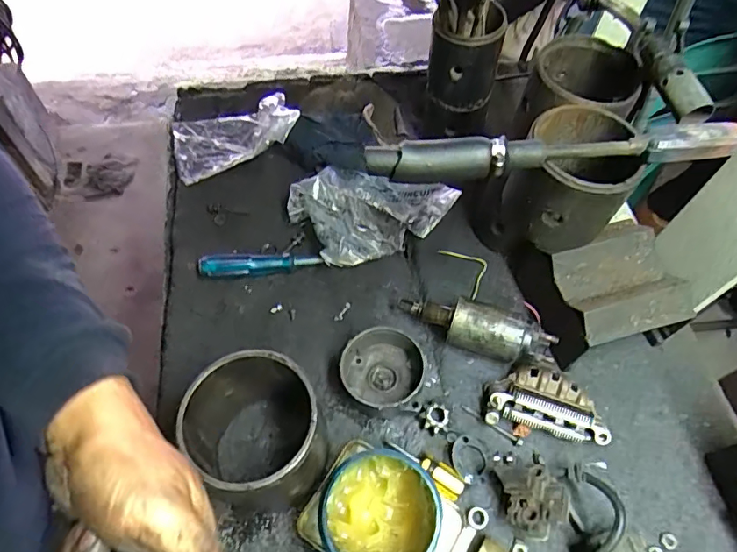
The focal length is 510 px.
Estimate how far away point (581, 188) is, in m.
0.37
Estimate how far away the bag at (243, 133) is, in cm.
66.1
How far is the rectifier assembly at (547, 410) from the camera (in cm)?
49.2
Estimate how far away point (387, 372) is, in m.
0.48
